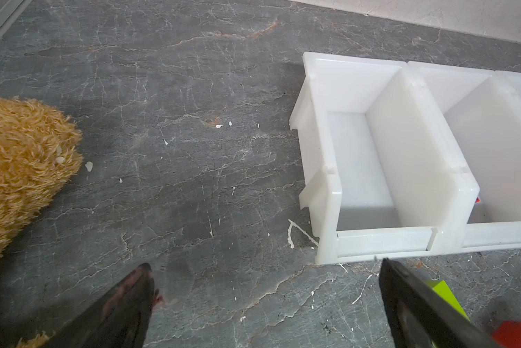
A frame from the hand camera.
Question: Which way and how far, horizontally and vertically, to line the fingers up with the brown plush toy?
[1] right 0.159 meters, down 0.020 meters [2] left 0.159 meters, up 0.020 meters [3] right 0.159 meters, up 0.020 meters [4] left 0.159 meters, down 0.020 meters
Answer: [2] left 0.159 meters, up 0.020 meters

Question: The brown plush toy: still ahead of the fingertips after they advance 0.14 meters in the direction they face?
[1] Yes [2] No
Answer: [2] No

